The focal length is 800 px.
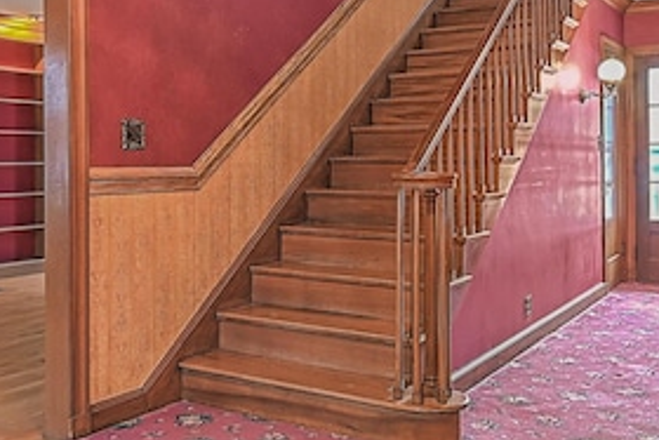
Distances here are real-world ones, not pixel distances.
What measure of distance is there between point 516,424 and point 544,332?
1699 mm

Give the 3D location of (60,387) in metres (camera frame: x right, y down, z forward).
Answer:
(-1.10, 0.67, 3.30)

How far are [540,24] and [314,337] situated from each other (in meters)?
2.48

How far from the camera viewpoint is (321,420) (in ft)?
11.2

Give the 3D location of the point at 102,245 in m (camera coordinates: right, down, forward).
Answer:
(-0.95, 0.10, 3.35)

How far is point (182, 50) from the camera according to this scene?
3.71 m

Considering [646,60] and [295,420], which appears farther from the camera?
[646,60]

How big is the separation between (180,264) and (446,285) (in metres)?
1.31

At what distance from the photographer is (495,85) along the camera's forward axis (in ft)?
13.9

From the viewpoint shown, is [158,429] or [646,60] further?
[646,60]

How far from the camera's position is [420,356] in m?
3.27

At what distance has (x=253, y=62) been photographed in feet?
13.8

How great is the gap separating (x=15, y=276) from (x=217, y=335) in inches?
190

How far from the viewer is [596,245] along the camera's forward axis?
6474mm

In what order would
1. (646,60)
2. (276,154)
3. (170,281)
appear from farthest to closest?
(646,60), (276,154), (170,281)

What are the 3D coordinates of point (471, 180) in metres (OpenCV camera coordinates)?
(0.69, -0.20, 3.88)

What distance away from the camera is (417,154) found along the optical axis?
3292 mm

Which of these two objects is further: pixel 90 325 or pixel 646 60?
pixel 646 60

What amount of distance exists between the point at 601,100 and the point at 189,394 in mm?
4434

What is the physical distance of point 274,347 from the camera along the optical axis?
12.7ft

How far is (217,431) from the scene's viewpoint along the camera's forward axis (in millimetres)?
3398

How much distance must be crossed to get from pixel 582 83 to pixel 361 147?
2.09 metres

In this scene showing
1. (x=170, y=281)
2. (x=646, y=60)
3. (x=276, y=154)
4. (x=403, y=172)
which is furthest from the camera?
(x=646, y=60)
